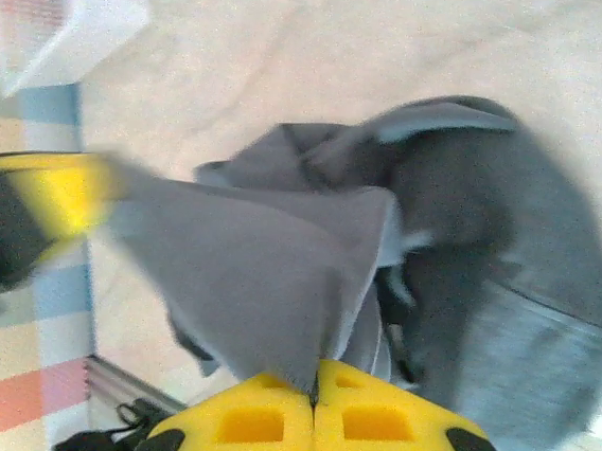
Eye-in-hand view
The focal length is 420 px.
> How far away does the spot at (506, 357) sit from the point where this was shot? Use a full sentence.
The spot at (506, 357) sits 22.6 centimetres from the camera.
> Of the spot at (374, 444) and the spot at (335, 144), which is a longer way from the camera? Use a full sentence.
Comparing how far the spot at (374, 444) and the spot at (335, 144) are from the camera, the farther is the spot at (335, 144).
> How big is the depth gap between the spot at (19, 376) and the spot at (553, 183)? Use a full sentence.
Relative to the camera, the spot at (19, 376) is deeper than the spot at (553, 183) by 49.3 centimetres.
